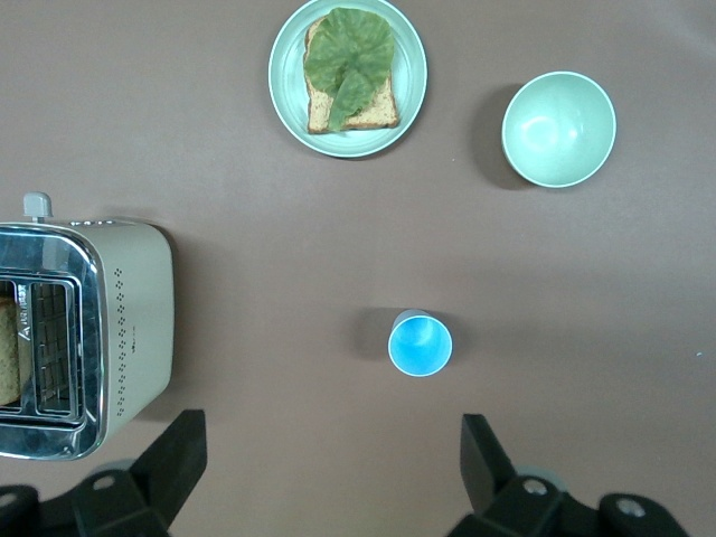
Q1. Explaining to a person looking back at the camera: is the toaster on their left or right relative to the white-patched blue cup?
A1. right

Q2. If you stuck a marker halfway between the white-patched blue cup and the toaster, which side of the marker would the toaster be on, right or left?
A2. left

